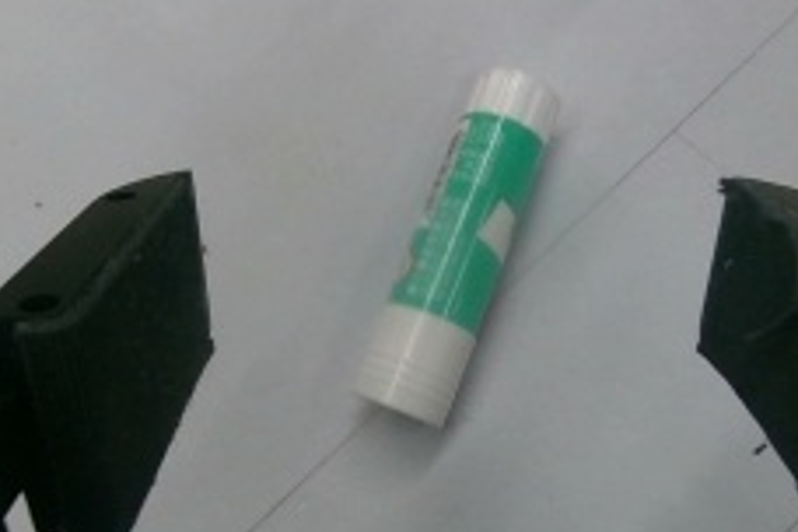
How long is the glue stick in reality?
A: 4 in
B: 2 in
A
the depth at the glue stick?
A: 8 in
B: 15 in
A
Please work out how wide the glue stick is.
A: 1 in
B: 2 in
A
